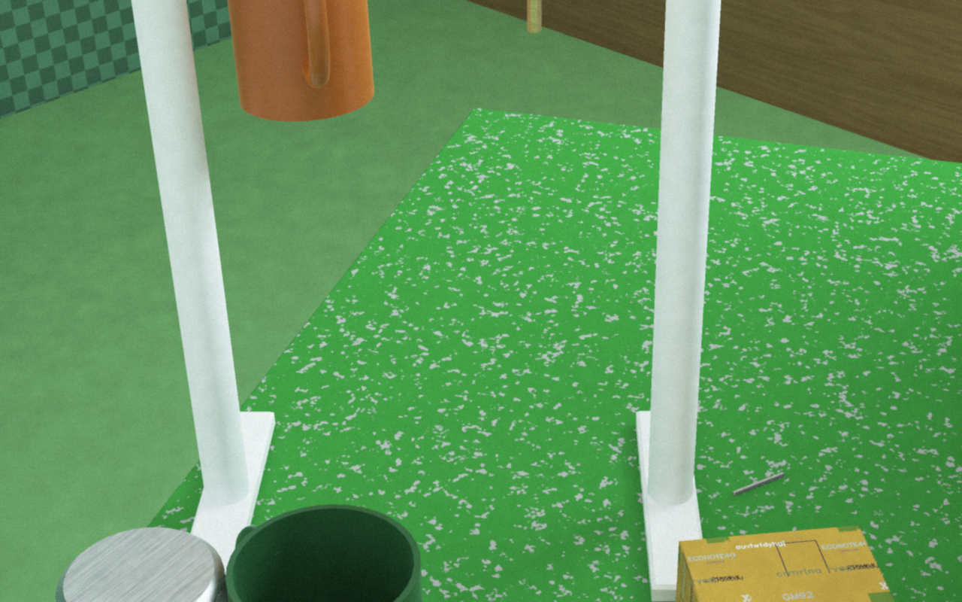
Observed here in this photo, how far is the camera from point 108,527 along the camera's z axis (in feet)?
7.40

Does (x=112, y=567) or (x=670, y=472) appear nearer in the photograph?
(x=112, y=567)

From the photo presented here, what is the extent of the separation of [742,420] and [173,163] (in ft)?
1.29

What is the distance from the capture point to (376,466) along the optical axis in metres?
0.93

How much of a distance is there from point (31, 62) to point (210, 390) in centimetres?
283.5

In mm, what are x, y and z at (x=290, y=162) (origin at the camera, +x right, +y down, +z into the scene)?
(-398, -289, 3258)

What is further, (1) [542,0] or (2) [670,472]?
(1) [542,0]

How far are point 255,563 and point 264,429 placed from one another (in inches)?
9.44

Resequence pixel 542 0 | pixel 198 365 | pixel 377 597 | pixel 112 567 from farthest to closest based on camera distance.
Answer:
1. pixel 542 0
2. pixel 198 365
3. pixel 377 597
4. pixel 112 567

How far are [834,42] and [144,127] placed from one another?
58.73 inches

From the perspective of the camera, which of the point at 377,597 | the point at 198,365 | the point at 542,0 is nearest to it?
the point at 377,597

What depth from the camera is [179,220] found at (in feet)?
2.60

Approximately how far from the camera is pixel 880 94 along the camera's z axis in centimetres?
322.0

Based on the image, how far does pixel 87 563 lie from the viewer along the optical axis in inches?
27.46

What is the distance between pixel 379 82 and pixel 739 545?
2902 mm

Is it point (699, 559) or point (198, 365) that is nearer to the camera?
point (699, 559)

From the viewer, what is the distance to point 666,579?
82.4cm

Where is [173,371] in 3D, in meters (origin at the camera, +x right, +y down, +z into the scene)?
(-0.511, 0.117, 2.599)

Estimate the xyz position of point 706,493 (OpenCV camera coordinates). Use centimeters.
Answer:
(13.1, 11.1, 90.4)

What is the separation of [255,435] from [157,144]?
234 mm

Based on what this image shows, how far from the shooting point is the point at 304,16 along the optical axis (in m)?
0.74

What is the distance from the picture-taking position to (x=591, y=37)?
12.335 ft

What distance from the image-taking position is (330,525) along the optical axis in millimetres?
727
